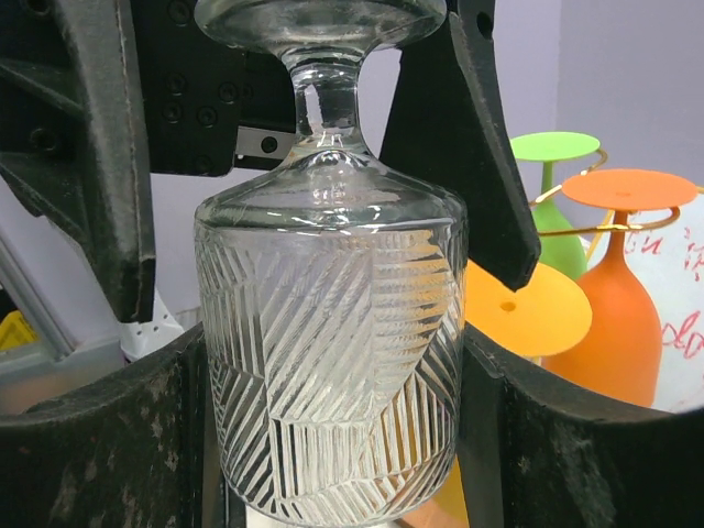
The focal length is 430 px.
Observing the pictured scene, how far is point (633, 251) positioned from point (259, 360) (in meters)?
0.549

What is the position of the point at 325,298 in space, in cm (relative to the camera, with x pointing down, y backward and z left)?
(0.6, -8.5, 0.6)

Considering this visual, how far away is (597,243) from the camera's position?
539mm

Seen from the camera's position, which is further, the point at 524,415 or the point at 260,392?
the point at 260,392

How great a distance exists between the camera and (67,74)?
97mm

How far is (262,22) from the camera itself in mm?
84

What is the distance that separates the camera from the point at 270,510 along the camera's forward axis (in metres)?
0.097

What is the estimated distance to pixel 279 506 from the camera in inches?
3.78

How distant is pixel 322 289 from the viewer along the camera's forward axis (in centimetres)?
8.5

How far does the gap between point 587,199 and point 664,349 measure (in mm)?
302

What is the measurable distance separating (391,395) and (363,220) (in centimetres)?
3.8

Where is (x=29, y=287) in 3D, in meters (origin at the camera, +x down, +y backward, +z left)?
(0.035, -0.728, 0.558)

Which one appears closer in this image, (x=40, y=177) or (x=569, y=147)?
(x=40, y=177)

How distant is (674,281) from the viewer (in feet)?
1.545

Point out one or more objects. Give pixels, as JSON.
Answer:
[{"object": "clear ribbed wine glass", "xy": [330, 362]}, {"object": "green glass", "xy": [554, 146]}, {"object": "orange glass", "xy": [616, 320]}]

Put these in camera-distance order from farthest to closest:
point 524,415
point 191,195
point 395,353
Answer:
point 191,195 → point 395,353 → point 524,415

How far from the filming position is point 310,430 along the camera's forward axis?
9.0cm

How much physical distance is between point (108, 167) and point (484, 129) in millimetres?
93
